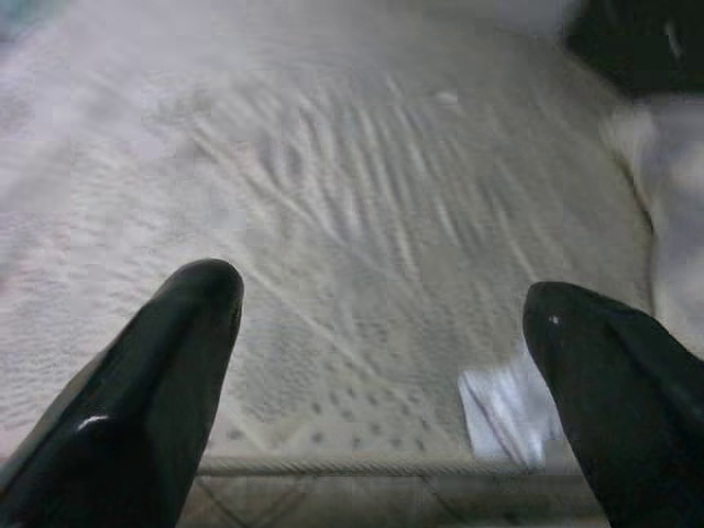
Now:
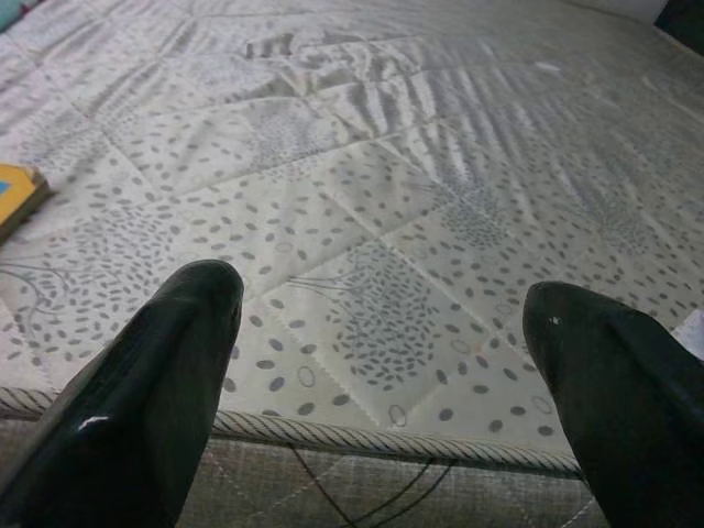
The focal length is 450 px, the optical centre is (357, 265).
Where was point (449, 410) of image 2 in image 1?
[320, 434]
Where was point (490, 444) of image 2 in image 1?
[349, 458]
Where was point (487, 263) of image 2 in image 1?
[366, 307]
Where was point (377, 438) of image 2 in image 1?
[261, 462]
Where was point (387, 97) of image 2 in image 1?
[292, 150]
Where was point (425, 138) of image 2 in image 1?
[323, 191]
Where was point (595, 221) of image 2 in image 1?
[465, 255]
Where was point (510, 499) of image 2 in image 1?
[365, 497]
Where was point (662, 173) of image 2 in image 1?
[534, 200]
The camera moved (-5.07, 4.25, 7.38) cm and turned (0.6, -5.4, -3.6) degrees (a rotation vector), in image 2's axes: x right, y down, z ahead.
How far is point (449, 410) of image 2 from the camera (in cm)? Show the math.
Same point in image 1: (320, 434)
Lens distortion: small
With the camera's turn undone = (320, 434) rotated by (-0.6, 5.4, 3.6) degrees = (352, 437)
Parallax in x = 352 - 449 = -97 px
Pixels from centre = 352 - 357 = -5 px
Depth = (focal length * move right - pixels from centre * move ahead) / parallax = (450 * (-5.07) - (-5) * 7.38) / (-97) = (-2281.5 - (-36.9)) / (-97) = -2244.6 / (-97) = 23.1 cm
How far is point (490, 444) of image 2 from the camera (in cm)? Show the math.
Same point in image 1: (349, 458)
Lens distortion: small
With the camera's turn undone = (349, 458) rotated by (-0.6, 5.4, 3.6) degrees = (379, 464)
Parallax in x = 379 - 490 = -111 px
Pixels from centre = 379 - 357 = 22 px
Depth = (focal length * move right - pixels from centre * move ahead) / parallax = (450 * (-5.07) - 22 * 7.38) / (-111) = (-2281.5 - 162.36) / (-111) = -2443.86 / (-111) = 22.0 cm
